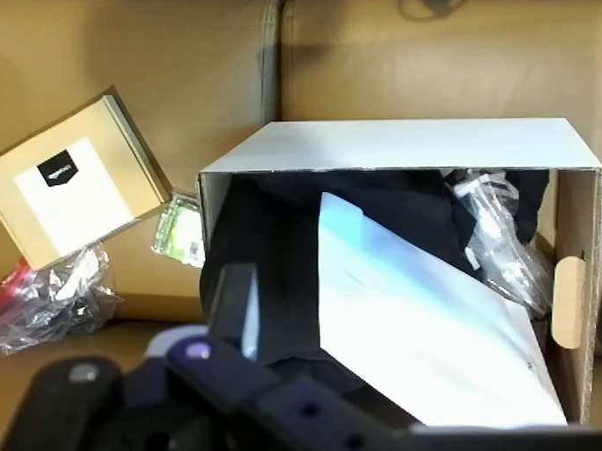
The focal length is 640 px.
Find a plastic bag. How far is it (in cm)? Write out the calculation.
Position in the image: (48, 306)
Edge pixels: (21, 260), (44, 343)
Apparent size = √((44 - 21)² + (343 - 260)²) = 86 px
True size ≈ 13.1 cm
Distance = focal length × true size / apparent size = 640 × 13.1 / 86 = 97.5 cm
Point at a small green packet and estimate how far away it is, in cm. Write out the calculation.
Position in the image: (180, 230)
Edge pixels: (176, 260), (193, 197)
Apparent size = √((193 - 176)² + (260 - 197)²) = 65 px
True size ≈ 9.6 cm
Distance = focal length × true size / apparent size = 640 × 9.6 / 65 = 94.5 cm
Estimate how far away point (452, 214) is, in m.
0.737
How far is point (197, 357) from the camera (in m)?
0.113
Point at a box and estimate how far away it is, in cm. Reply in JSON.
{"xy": [398, 146], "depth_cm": 70.3}
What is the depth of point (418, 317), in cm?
60.9
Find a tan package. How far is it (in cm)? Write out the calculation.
Position in the image: (71, 183)
Edge pixels: (41, 131), (103, 238)
Apparent size = √((103 - 41)² + (238 - 131)²) = 124 px
True size ≈ 17.0 cm
Distance = focal length × true size / apparent size = 640 × 17.0 / 124 = 87.7 cm
